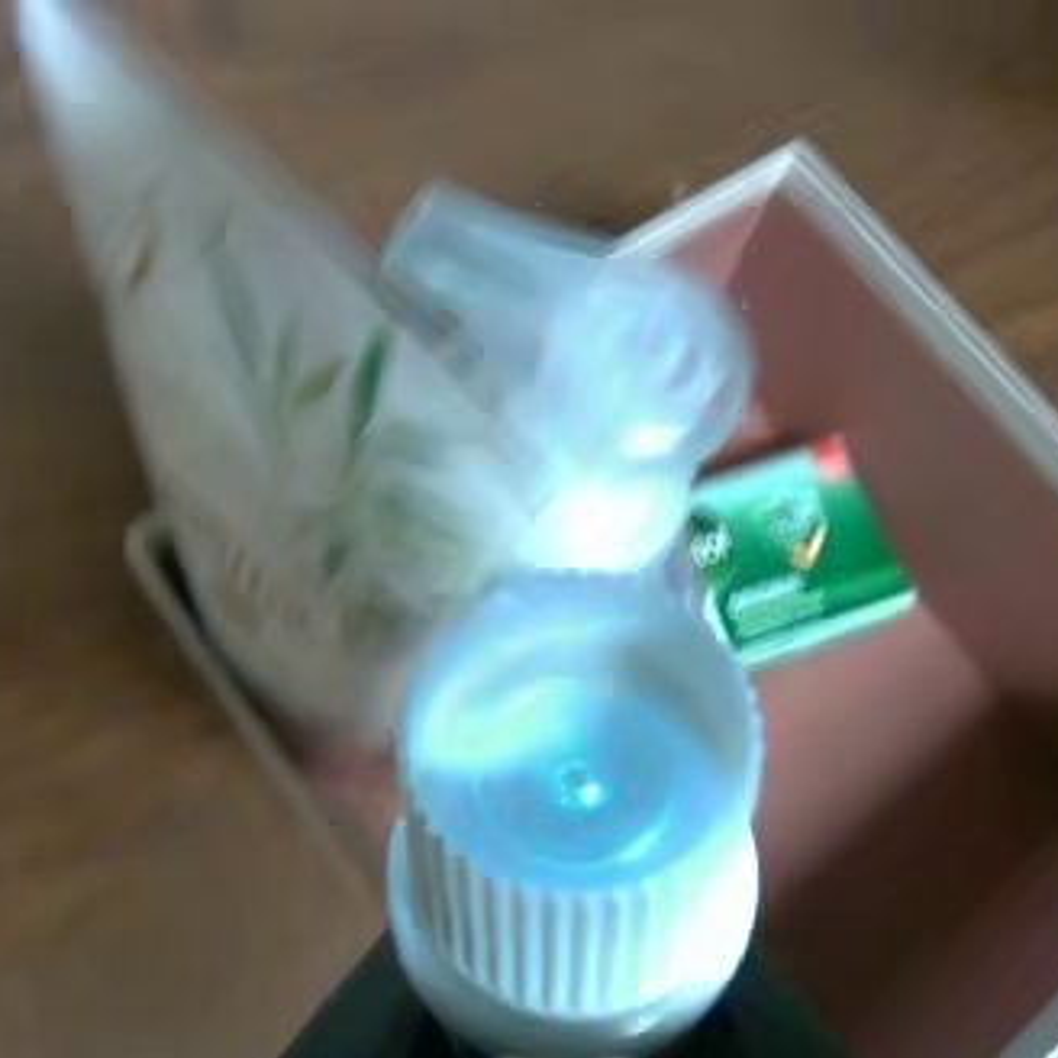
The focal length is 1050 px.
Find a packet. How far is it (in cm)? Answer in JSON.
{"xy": [795, 559], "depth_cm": 29.8}
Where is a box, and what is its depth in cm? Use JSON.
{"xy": [972, 520], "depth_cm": 28.6}
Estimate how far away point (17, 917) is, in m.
0.26
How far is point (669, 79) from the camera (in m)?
0.39
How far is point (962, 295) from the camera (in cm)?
37.6
